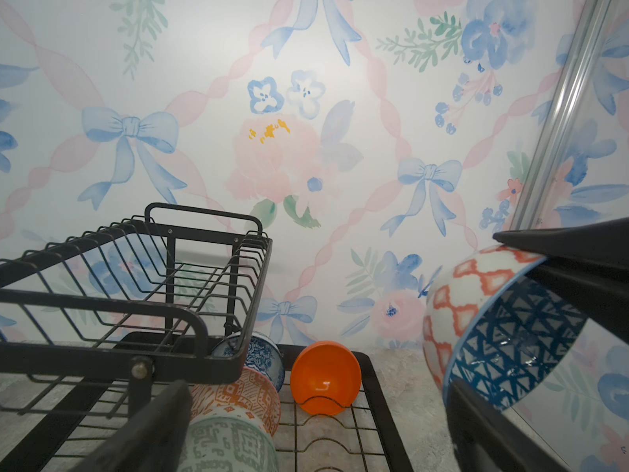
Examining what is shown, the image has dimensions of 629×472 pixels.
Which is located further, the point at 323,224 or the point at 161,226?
the point at 323,224

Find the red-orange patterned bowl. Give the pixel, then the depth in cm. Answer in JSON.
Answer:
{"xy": [241, 396], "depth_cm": 31.5}

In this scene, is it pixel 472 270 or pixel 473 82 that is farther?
pixel 473 82

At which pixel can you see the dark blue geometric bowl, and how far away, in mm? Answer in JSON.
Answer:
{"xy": [506, 339], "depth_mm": 192}

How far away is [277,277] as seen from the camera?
0.55 metres

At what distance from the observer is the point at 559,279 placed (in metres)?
0.12

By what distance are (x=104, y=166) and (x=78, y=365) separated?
42.4 centimetres

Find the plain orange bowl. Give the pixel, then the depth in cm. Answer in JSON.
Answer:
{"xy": [325, 378], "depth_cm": 43.0}

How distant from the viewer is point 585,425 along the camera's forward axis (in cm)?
45.1

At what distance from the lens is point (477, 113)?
0.54m

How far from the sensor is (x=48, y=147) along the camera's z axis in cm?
43.5

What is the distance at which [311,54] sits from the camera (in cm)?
47.0

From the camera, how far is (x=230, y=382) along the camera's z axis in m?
0.16

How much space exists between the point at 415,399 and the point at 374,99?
0.53m

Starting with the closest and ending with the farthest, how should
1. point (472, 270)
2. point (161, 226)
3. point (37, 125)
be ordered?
point (472, 270) < point (161, 226) < point (37, 125)

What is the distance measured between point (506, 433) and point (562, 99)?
716 millimetres

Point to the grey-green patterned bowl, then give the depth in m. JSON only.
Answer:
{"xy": [228, 445], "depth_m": 0.305}

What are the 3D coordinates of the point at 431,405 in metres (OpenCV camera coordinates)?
(0.217, 0.293, 0.478)

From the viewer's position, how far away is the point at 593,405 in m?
0.44

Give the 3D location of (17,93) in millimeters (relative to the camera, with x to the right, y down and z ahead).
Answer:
(-450, -202, 413)

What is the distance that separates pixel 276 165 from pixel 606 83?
62.6 centimetres

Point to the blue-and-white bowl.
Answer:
[262,359]
